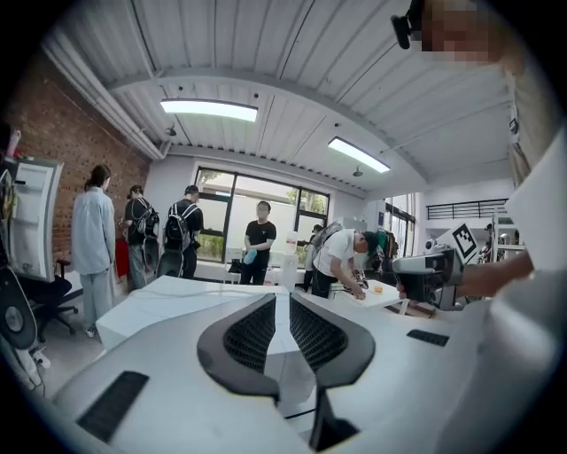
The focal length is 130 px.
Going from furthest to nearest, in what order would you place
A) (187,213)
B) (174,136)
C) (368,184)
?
(368,184)
(174,136)
(187,213)

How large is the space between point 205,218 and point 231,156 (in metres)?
1.581

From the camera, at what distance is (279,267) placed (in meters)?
3.285

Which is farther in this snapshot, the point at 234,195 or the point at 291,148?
the point at 234,195

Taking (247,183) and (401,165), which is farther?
(247,183)

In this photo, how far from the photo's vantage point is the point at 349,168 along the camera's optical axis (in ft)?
9.105

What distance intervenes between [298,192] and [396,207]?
429.8cm

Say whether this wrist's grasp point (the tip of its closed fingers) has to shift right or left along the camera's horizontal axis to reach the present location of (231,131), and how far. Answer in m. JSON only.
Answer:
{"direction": "left", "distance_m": 0.948}

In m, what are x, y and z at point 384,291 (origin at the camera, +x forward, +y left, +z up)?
(1.232, -1.161, -0.725)

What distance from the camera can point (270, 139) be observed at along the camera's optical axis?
2230mm

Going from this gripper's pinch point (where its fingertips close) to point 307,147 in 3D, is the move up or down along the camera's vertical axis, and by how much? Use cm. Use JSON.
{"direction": "up", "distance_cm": 161.3}

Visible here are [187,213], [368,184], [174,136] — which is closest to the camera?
[187,213]

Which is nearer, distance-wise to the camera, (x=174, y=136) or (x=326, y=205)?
(x=174, y=136)

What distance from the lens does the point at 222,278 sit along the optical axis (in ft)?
9.111

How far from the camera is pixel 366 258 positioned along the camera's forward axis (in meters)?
3.882

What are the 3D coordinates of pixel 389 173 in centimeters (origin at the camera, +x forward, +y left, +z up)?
(252.1, -247.6, 128.2)

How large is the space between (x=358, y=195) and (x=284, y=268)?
3.098m

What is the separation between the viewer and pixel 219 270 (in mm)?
2760

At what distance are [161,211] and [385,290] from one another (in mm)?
4216

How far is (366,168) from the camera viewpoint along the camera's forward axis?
8.617ft

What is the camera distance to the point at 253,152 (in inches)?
106.53

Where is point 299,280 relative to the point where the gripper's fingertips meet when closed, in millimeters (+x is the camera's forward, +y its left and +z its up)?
(2986, -390, -1220)

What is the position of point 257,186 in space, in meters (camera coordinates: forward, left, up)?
(3.276, 0.661, 1.053)

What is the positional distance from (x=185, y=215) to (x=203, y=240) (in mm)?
1722

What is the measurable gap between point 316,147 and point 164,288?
2.820 meters

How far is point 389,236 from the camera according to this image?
3.560 meters

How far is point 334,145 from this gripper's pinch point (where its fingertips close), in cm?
209.7
